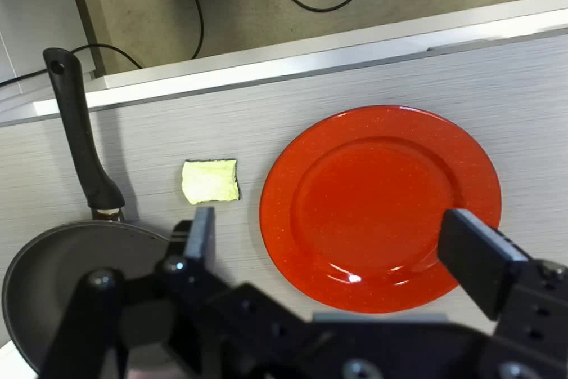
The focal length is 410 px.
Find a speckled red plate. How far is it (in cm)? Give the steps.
Location: (385, 165)
Edges: (314, 298), (439, 116)
Size in pixels = sqrt((439 - 314)**2 + (298 - 116)**2) = 221 px
Actual size ~ 26.0 cm
Depth = focal length * actual size / size in pixels = 410 * 26.0 / 221 = 48.2 cm
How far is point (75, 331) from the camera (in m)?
0.090
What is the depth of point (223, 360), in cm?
9.7
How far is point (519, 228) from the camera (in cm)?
46.6
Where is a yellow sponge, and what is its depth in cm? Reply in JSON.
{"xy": [210, 185], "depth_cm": 48.1}
